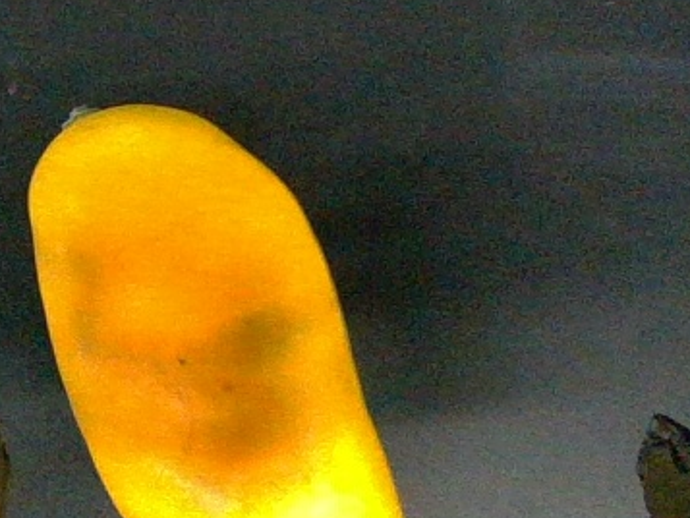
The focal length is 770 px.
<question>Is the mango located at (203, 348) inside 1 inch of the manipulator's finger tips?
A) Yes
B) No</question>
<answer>B</answer>
